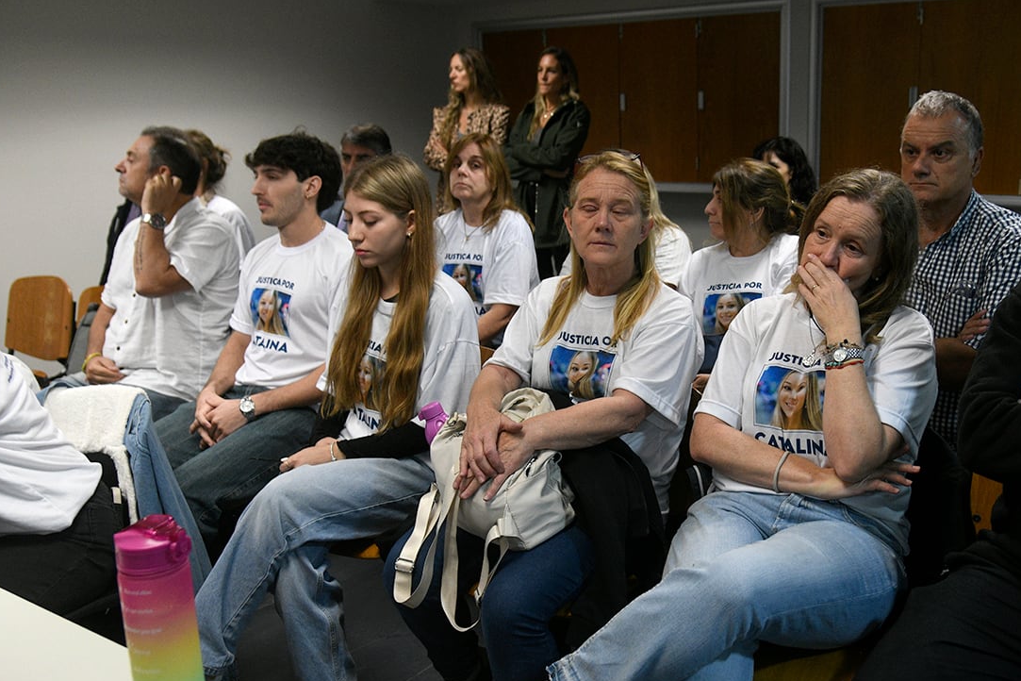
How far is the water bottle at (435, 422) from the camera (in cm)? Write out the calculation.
Endpoints: (447, 413), (427, 443)
Real size ≈ 8.6 cm
Apparent size = √((447 - 427)² + (443 - 413)²) = 36 px
Focal length ≈ 950 px
Distance from the camera = focal length · real size / apparent size = 950 · 8.6 / 36 = 226.9 cm
